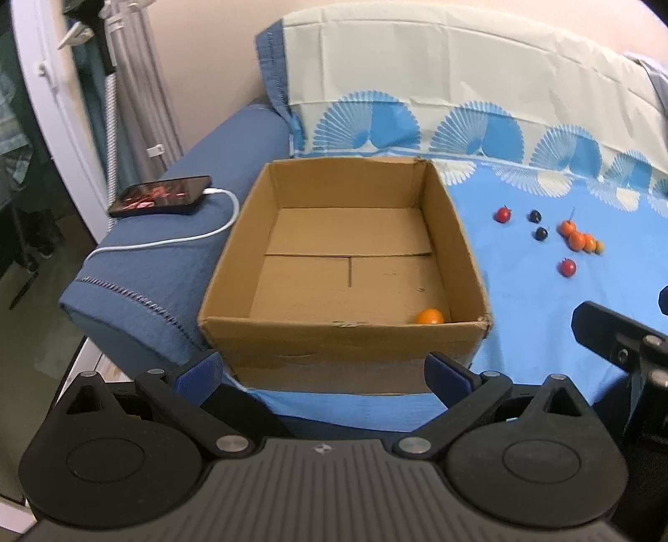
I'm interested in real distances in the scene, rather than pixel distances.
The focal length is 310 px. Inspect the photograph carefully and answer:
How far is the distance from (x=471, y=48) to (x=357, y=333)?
0.73 metres

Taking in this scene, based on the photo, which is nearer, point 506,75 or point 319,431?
point 319,431

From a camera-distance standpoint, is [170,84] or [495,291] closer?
[495,291]

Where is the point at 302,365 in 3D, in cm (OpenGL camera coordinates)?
(-2.4, -8.9, -30.9)

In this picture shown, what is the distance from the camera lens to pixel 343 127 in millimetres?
697

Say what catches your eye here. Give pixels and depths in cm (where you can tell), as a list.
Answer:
- open cardboard box (342, 267): 45.6 cm
- white charging cable (173, 241)
- phone (161, 201): 36.5 cm

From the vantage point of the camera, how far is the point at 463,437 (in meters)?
0.06

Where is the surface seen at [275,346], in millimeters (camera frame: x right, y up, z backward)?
(-48, -65, -290)

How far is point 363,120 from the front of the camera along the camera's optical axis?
0.68 meters

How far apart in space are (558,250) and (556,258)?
29 millimetres

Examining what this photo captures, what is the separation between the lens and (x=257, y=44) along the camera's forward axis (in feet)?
1.93

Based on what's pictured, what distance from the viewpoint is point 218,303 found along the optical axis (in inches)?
12.46

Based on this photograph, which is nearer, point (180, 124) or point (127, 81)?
point (127, 81)

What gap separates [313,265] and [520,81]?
2.301 ft

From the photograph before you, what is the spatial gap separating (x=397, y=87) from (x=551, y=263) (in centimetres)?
51.7

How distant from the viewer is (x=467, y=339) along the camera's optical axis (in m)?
0.26

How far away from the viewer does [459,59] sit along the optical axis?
0.55m

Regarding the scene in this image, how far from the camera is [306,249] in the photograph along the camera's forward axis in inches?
19.10
